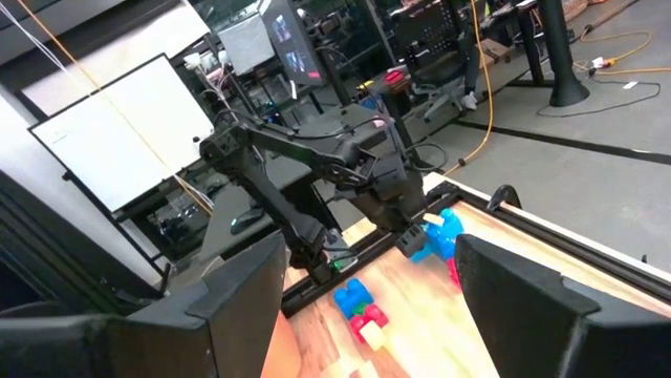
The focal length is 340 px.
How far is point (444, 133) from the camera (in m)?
3.388
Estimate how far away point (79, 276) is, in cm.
60.0
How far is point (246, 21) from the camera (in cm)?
295.6
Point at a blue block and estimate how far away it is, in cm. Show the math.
Pixel: (352, 295)
Edges: (338, 307), (365, 288)
Size in pixels = √((365 − 338)² + (307 − 288)²) = 33 px
Physical size ≈ 6.2 cm
Distance from the camera = focal length × physical size ÷ size in pixels = 340 × 6.2 ÷ 33 = 63.9 cm
